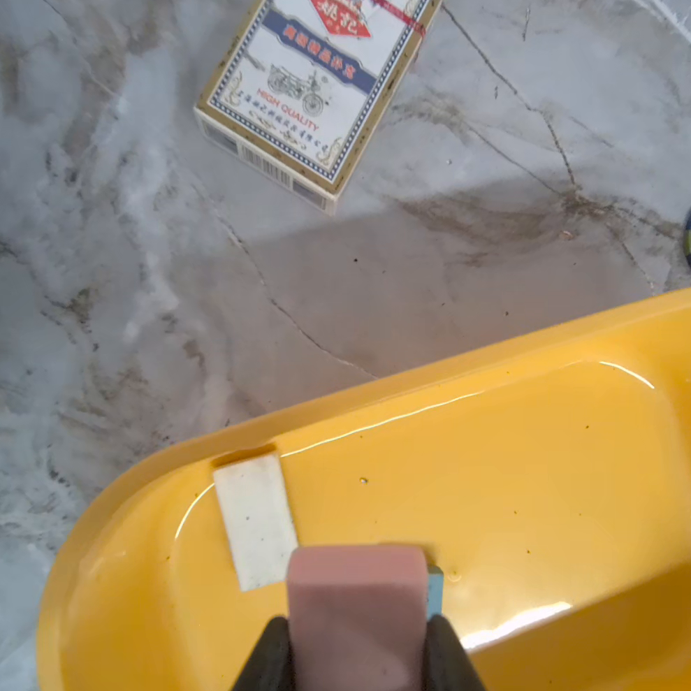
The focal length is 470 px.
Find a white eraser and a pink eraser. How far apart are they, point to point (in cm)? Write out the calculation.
White eraser: pixel (255, 522), depth ~ 17.4 cm
Pink eraser: pixel (356, 592), depth ~ 7.7 cm
Offset across the image ~ 4.2 cm
Depth offset = 17.4 - 7.7 = 9.7 cm
Total distance = sqrt(offset across the image**2 + depth offset**2) = sqrt(4.2**2 + 9.7**2) = 10.6 cm
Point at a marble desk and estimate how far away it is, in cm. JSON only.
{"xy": [496, 242], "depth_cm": 19.7}
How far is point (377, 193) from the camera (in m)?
0.191
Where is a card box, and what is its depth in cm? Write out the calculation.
Position in the image: (318, 68)
Edges: (248, 19), (390, 96)
Size in pixels = sqrt((390 - 248)**2 + (96 - 19)**2) = 162 px
Real size ~ 5.6 cm
Depth = focal length * real size / size in pixels = 470 * 5.6 / 162 = 16.2 cm
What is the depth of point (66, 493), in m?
0.179
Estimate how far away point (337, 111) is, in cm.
17.0
